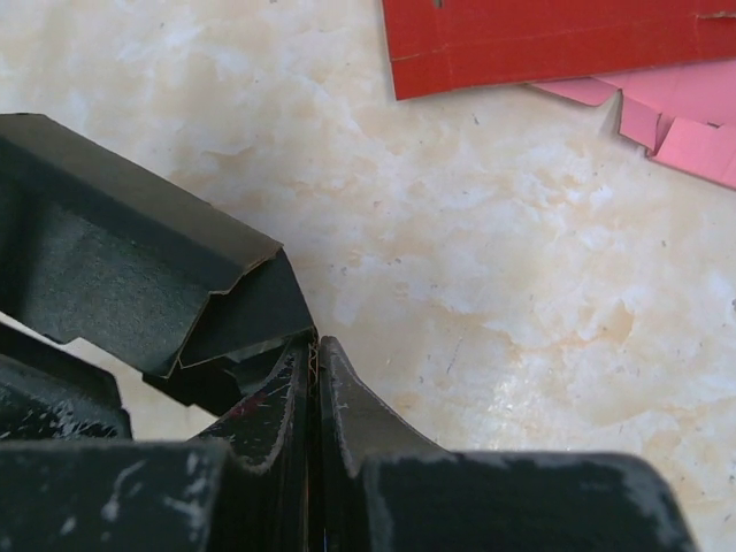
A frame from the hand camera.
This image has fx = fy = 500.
Estimate the camera's range to point 704,96. No need to be exact. Spell it out. two hundred sixty-three millimetres
Could you estimate how far point 25,388 is from the camera? No need to be exact. Spell it out. ninety-four millimetres
Work out how far point 552,432 is from the camera's viewpoint. No need to be exact. Spell it out. two hundred fifty millimetres
